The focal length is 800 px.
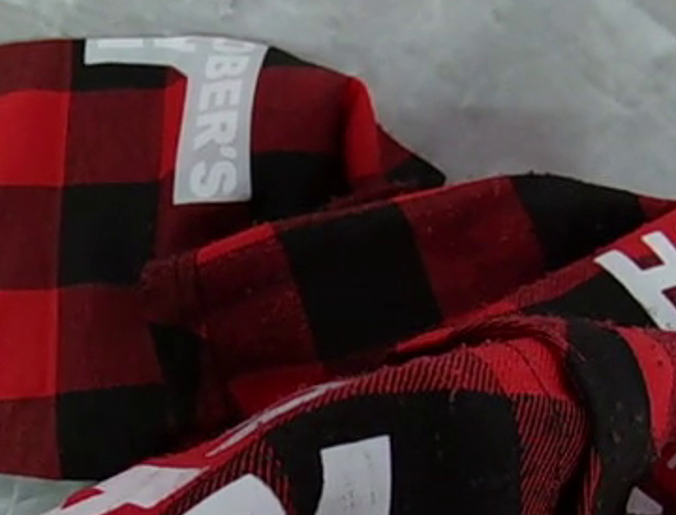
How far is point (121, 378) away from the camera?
0.245 m

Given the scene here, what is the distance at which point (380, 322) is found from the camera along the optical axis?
9.44 inches

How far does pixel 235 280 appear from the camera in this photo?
0.236 m

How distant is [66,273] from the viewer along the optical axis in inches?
10.01

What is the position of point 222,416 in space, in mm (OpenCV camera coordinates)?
(-36, 49, 242)

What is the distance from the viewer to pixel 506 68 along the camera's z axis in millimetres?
320

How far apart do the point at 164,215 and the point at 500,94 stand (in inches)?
5.74

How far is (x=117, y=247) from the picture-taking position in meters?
0.259

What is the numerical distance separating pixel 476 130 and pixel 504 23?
5.8 centimetres

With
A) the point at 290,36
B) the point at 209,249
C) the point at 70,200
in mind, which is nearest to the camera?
the point at 209,249

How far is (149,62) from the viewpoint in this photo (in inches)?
11.30

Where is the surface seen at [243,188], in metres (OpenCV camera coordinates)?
(-0.032, -0.023, 0.266)

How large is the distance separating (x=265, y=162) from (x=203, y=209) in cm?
2.7

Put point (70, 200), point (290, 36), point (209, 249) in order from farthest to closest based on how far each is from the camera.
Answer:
point (290, 36)
point (70, 200)
point (209, 249)

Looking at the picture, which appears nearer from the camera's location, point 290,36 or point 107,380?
point 107,380

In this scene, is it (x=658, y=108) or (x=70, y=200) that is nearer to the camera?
(x=70, y=200)

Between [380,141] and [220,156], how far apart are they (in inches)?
2.26

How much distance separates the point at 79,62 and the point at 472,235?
158 millimetres

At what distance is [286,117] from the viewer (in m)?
0.275

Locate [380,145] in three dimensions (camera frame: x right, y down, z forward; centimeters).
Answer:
(1.6, -4.0, 28.3)

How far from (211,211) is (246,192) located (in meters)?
0.014

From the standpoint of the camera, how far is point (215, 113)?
27.8cm
